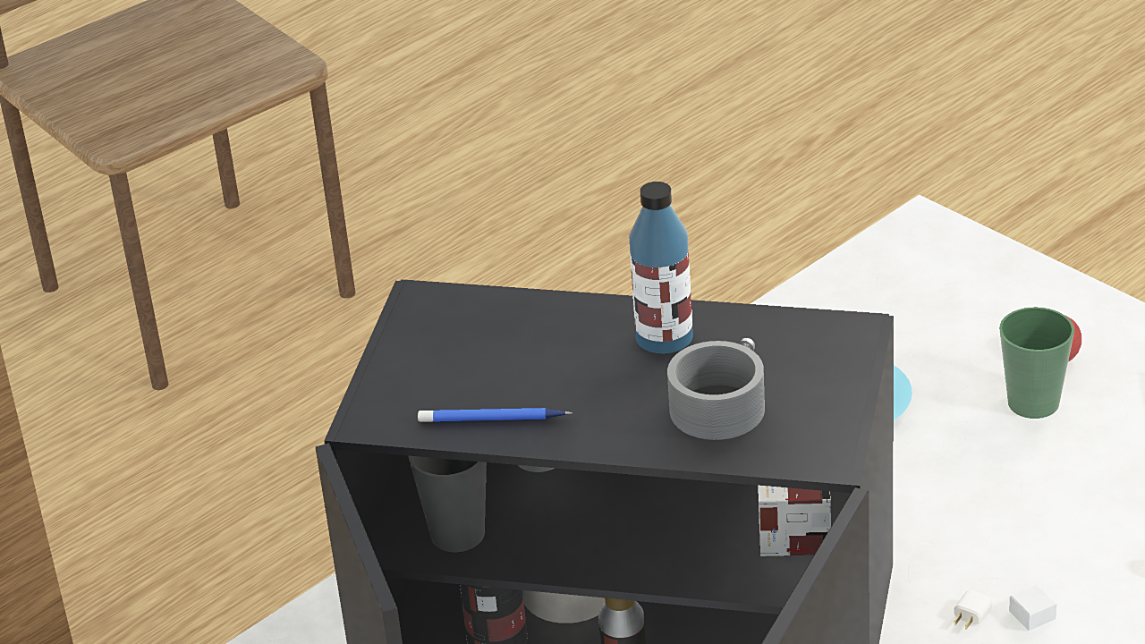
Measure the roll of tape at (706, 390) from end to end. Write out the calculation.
Physical size ≈ 8.9 cm
Edge pixels: (669, 392), (763, 388)
Apparent size = √((763 − 669)² + (392 − 388)²) = 94 px
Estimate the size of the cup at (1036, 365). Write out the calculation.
Physical size ≈ 12.5 cm
Edge pixels: (1036, 307), (1036, 418)
Apparent size = 418 − 307 = 111 px
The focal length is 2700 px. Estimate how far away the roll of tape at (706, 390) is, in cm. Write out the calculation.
Depth = focal length × physical size / apparent size = 2700 × 8.9 / 94 = 255.6 cm
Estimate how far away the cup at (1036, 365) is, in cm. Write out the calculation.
Depth = focal length × physical size / apparent size = 2700 × 12.5 / 111 = 304.1 cm
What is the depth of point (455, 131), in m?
5.110
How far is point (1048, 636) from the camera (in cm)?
277.9
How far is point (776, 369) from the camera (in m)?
2.629
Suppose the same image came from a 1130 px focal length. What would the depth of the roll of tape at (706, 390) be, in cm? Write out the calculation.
Depth = focal length × physical size / apparent size = 1130 × 8.9 / 94 = 107.0 cm
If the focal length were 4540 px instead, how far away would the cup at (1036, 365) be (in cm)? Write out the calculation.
Depth = focal length × physical size / apparent size = 4540 × 12.5 / 111 = 511.3 cm
